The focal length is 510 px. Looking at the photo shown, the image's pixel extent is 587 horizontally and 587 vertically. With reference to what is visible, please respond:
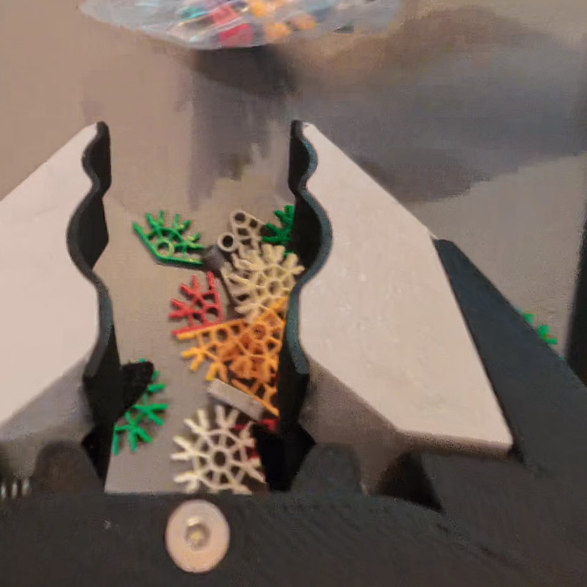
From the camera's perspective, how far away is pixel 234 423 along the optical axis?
0.225 metres

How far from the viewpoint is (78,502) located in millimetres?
54

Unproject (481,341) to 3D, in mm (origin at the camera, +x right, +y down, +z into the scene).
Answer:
(25, 5, 82)

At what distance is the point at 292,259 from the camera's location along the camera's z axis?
0.240 metres

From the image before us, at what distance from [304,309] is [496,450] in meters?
0.029

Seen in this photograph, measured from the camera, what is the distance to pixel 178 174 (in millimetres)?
244

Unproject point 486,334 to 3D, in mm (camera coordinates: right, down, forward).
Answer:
(26, 4, 83)

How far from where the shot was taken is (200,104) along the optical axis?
254 millimetres

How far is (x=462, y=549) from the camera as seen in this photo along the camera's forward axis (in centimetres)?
5.8

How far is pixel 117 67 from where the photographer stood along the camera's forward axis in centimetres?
24.6

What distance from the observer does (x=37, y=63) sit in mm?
235

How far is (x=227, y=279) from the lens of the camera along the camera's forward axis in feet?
0.766

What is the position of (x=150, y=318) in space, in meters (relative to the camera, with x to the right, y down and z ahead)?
(-0.066, 0.010, 0.229)
